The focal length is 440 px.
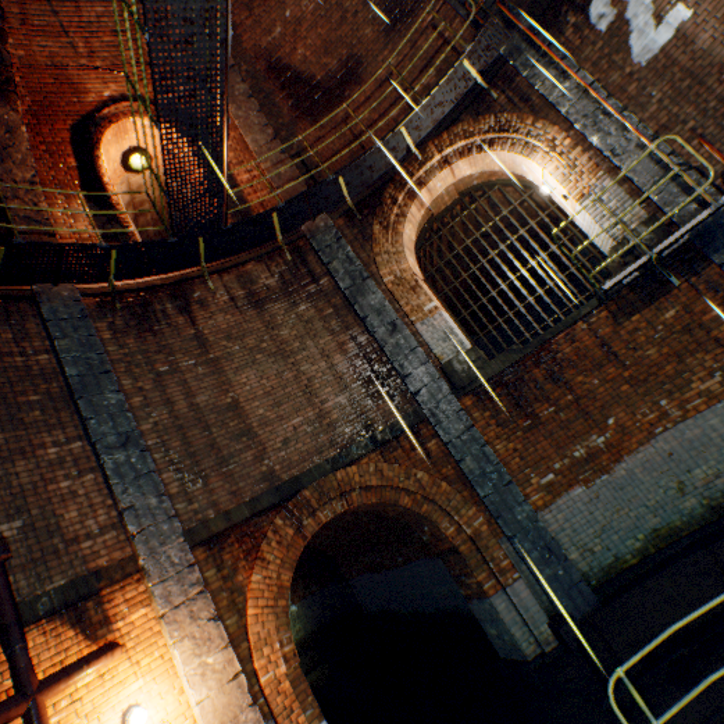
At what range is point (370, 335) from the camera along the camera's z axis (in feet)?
31.0

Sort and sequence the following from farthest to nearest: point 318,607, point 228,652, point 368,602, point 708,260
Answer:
point 318,607, point 368,602, point 708,260, point 228,652

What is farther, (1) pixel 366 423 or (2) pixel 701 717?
(1) pixel 366 423

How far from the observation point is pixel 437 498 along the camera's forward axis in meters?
8.20

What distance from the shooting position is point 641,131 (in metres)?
7.69

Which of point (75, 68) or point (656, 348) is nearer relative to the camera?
point (656, 348)

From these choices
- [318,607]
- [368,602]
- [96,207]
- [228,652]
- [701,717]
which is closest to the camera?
[701,717]

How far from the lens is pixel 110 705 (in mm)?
5115

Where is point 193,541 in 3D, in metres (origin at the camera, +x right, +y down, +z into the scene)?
(-2.55, 2.71, 6.67)

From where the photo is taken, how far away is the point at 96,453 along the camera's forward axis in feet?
21.7

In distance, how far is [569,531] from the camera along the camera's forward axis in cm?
806

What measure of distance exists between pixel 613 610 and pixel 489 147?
8.92 meters

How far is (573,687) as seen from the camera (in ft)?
21.5

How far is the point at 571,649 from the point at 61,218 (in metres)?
11.8

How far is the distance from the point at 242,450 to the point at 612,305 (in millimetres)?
7261

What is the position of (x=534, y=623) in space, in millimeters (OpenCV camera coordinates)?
(2888, 4394, 7556)

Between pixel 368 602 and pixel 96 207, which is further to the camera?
pixel 368 602

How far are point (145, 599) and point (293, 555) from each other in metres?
2.28

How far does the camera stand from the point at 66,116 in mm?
9141

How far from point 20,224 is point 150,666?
762cm

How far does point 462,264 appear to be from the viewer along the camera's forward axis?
1676 cm

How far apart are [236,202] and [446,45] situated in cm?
575

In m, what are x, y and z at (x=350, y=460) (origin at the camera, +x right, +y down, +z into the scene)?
(-0.22, 1.84, 8.30)
